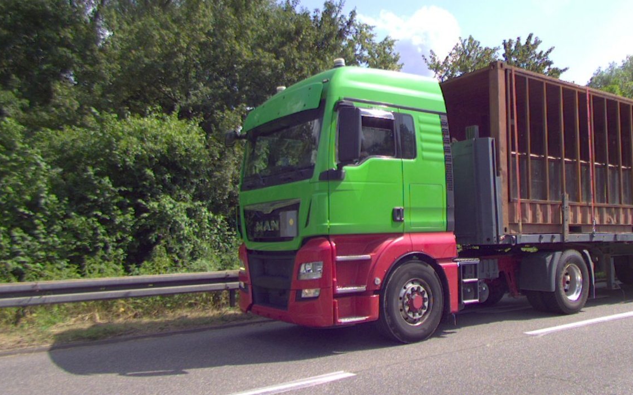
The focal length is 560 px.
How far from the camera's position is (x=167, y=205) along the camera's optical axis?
12436mm

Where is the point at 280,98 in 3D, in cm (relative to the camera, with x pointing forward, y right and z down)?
(754, -45, -127)

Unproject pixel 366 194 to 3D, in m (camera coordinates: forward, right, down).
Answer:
(6.76, 0.62, -0.04)

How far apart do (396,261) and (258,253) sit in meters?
2.10

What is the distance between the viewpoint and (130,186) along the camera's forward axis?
12774 millimetres

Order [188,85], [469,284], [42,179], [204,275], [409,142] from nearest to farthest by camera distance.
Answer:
[409,142] → [469,284] → [204,275] → [42,179] → [188,85]

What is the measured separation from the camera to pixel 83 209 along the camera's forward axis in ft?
40.3

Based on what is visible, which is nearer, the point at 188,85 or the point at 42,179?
the point at 42,179

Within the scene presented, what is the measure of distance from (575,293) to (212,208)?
8.75m

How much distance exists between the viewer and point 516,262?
9374mm

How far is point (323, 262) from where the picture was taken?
676 cm

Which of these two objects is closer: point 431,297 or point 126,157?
point 431,297

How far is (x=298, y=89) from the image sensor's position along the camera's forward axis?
756cm

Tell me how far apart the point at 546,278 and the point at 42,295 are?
751 centimetres

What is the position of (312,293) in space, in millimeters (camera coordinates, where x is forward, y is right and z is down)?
(6719, -29, 1109)

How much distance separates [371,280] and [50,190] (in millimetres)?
8387

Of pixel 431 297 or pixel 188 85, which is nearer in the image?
pixel 431 297

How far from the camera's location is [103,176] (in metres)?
11.7

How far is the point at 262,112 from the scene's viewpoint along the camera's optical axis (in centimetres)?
801

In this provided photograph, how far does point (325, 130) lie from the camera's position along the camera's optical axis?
663 cm

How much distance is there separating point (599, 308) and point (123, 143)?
9998 millimetres

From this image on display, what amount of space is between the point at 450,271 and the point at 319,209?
2081 millimetres

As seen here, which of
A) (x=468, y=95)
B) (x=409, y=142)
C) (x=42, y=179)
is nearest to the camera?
(x=409, y=142)
